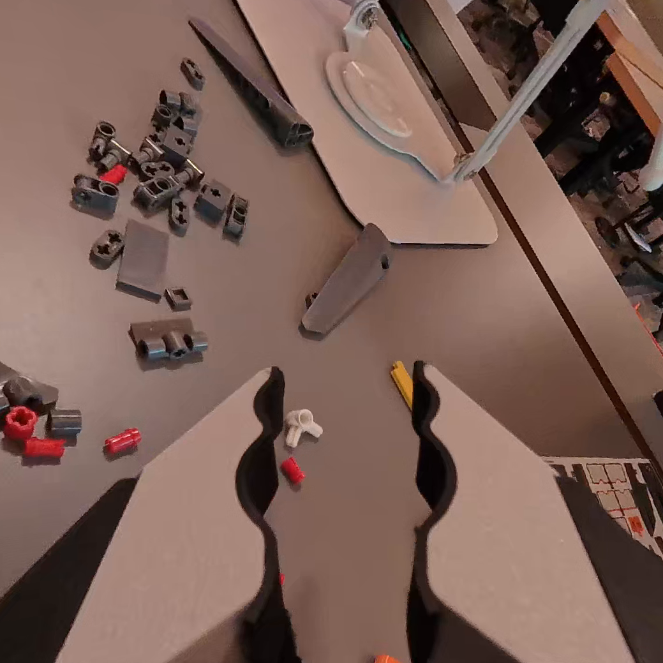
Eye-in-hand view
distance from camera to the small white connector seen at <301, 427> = 7.8 inches
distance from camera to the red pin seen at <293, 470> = 7.4 inches
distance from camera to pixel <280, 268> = 10.0 inches
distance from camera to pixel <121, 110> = 9.8 inches
